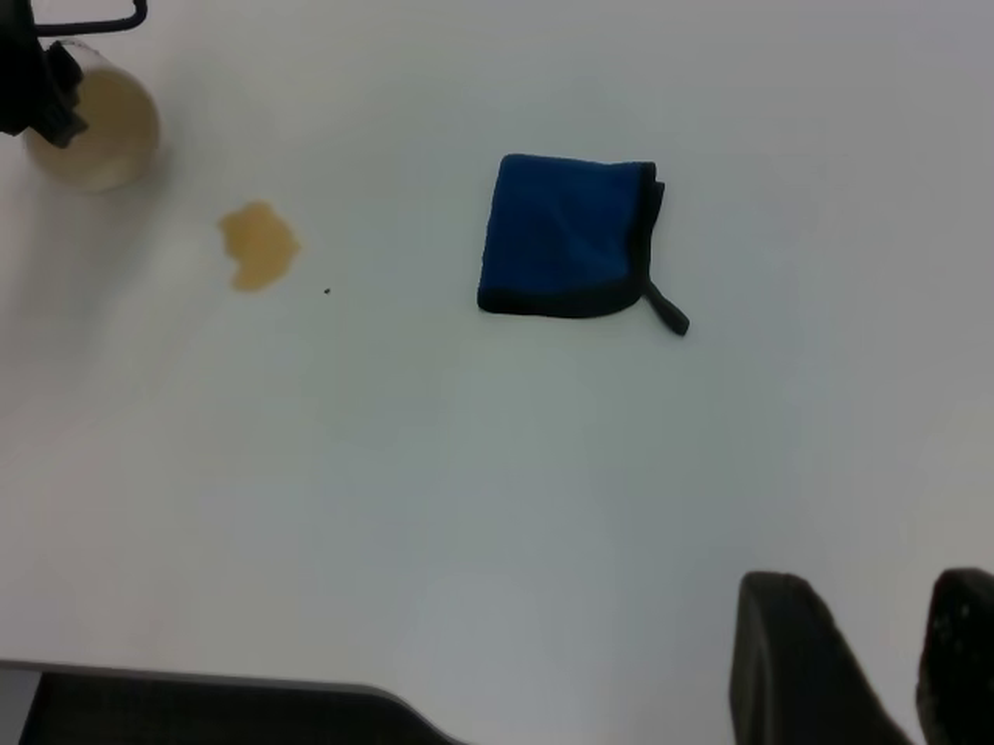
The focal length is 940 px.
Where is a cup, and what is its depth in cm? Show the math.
Location: (112, 154)
Edge pixels: (74, 186), (120, 70)
Apparent size = √((120 − 74)² + (186 − 70)²) = 125 px
True size ≈ 8.1 cm
Distance from the camera = focal length × true size / apparent size = 940 × 8.1 / 125 = 60.9 cm
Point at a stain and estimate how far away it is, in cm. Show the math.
Location: (260, 241)
Edge pixels: (233, 258), (289, 228)
Apparent size = √((289 − 233)² + (258 − 228)²) = 64 px
True size ≈ 4.1 cm
Distance from the camera = focal length × true size / apparent size = 940 × 4.1 / 64 = 60.2 cm
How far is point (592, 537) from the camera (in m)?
0.499
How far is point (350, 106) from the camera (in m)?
0.683
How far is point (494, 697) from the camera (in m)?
0.457
